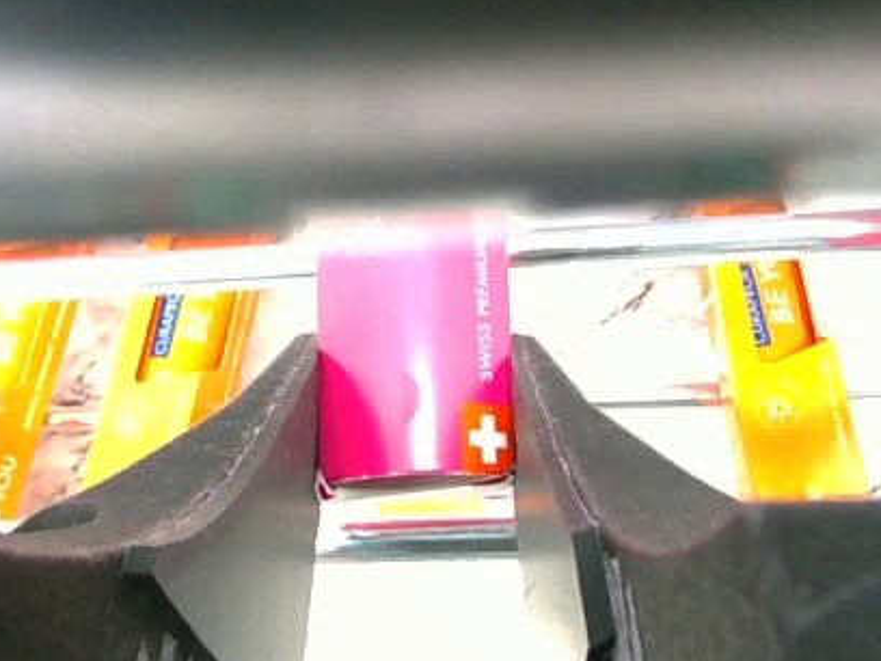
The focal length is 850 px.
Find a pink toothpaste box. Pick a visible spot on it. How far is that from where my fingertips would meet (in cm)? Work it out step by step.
Where the fingertips would meet: pixel (420, 350), depth ≈ 14.9 cm
Pink toothpaste box: pixel (413, 288), depth ≈ 13.7 cm
Forward = object depth − fingertip depth = 13.7 − 14.9 = -1.2 cm
Right of the fingertips ≈ -0.1 cm
Down from the fingertips ≈ -1.2 cm
Straight-line distance = √(forward² + right² + down²) = √((-1.2)² + (-0.1)² + (-1.2)²) = 1.7 cm
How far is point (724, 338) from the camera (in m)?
0.296
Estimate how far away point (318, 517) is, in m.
0.129
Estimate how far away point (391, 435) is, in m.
0.128
